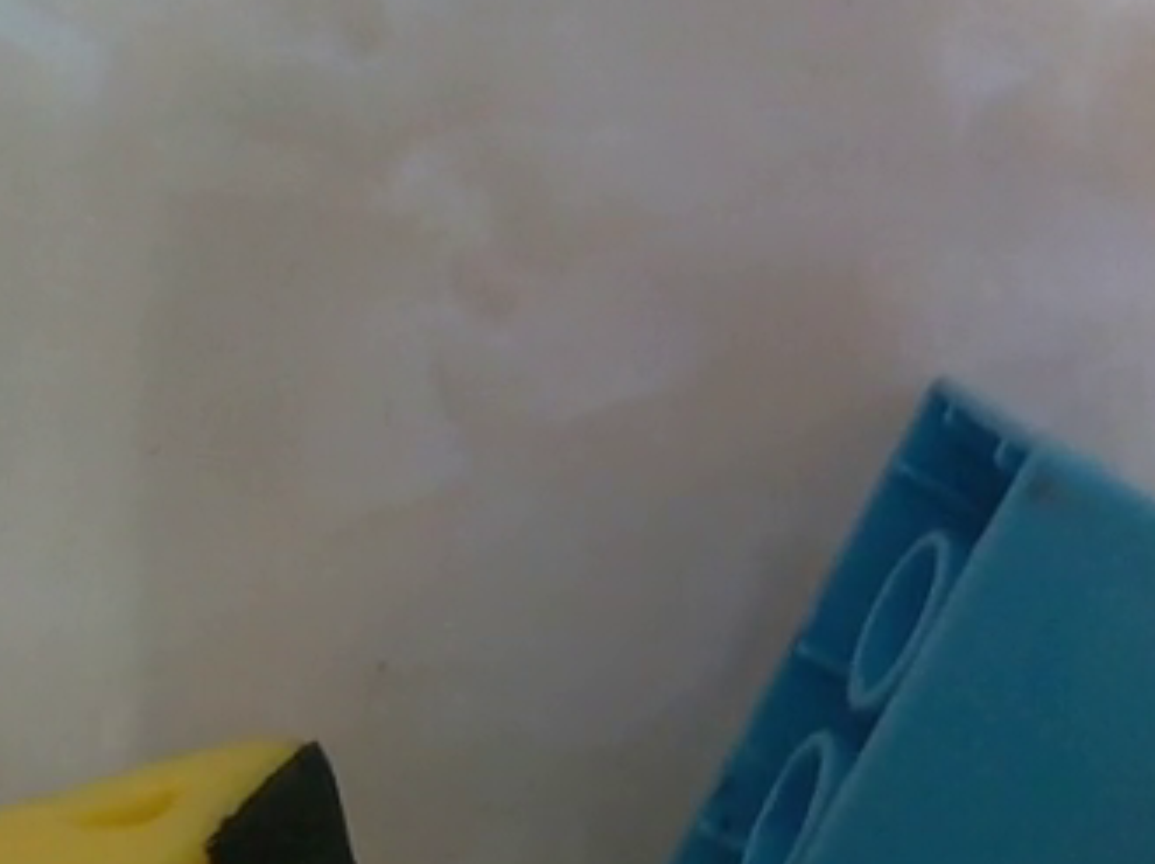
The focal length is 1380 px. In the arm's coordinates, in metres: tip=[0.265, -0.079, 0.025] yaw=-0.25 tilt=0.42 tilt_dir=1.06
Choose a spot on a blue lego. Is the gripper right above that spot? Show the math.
Blue lego: at (953, 813)
Where the gripper would land: (797, 814)
Offset right in the image ≈ 0.007 m
Offset up in the image ≈ 0.007 m
Image right, in the arm's axes = (cos(yaw), sin(yaw)) = (cos(-0.25), sin(-0.25)) = (0.969, -0.247)
Image up, in the arm's axes = (-sin(yaw), cos(yaw)) = (0.247, 0.969)
Move = offset right * image right + offset up * image up = 0.007 * (0.969, -0.247) + 0.007 * (0.247, 0.969) = (0.009, 0.005) m
Goal = tip + move = (0.265, -0.079) + (0.009, 0.005) = (0.274, -0.074) m
Distance to move = sqrt(0.009^2 + 0.005^2) = 0.010 m
Lined up (within 0.02 m)? 0.010 < 0.02, so yes
